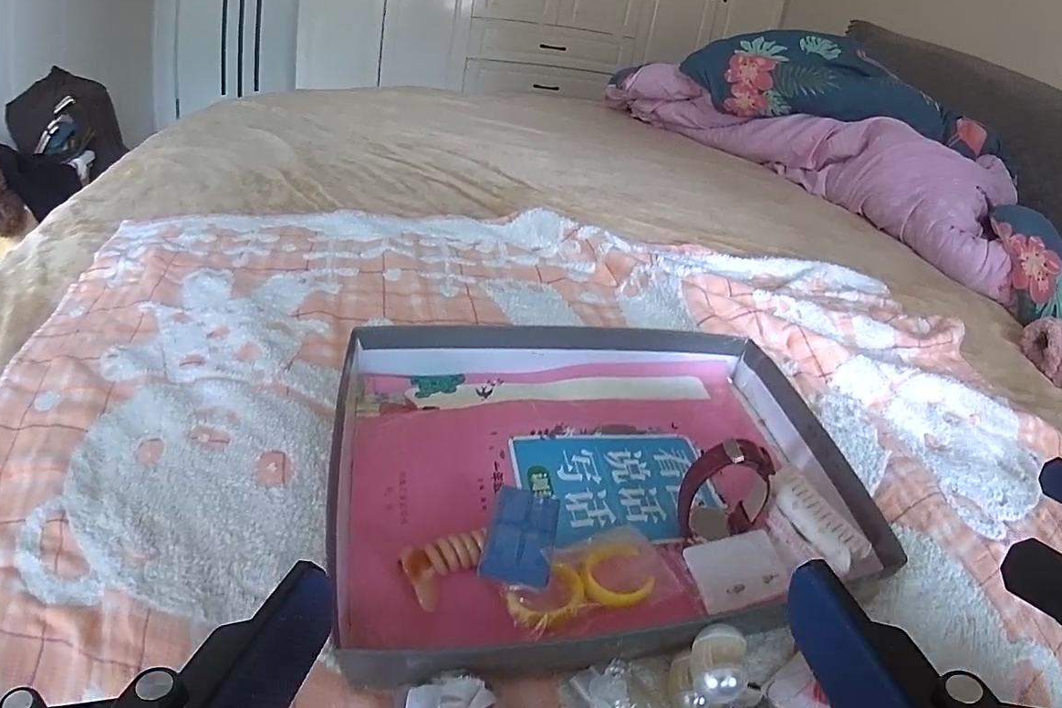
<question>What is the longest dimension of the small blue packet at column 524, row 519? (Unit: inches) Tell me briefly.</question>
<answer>around 1.7 inches</answer>
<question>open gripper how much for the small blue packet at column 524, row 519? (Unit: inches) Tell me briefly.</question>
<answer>The small blue packet at column 524, row 519: about 1.2 inches.</answer>
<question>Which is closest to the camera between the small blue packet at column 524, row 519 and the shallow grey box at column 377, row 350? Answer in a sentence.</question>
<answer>That's the small blue packet.</answer>
